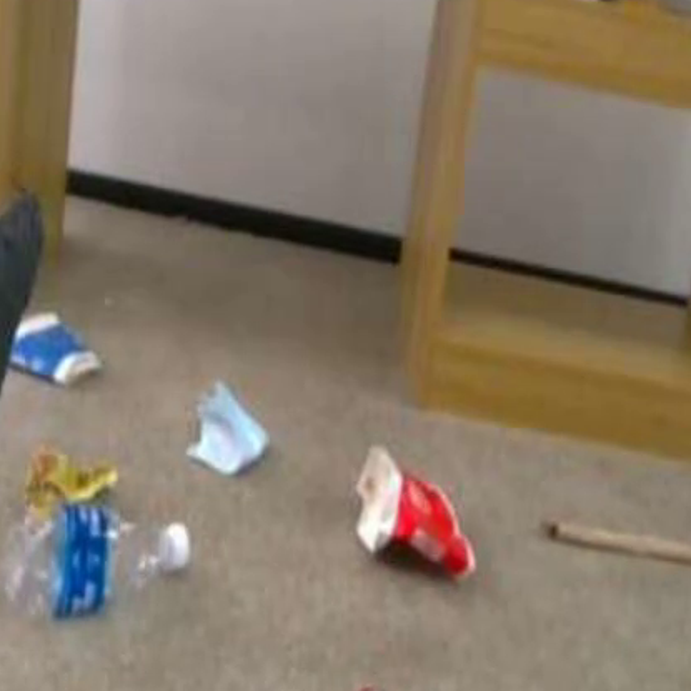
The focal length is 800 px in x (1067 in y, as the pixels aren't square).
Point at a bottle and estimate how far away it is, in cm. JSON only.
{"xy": [69, 558], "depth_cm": 70.5}
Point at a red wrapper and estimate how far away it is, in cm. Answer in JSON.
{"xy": [407, 508], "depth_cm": 83.4}
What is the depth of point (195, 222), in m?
1.799
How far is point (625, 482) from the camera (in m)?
1.103
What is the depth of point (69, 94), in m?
1.506
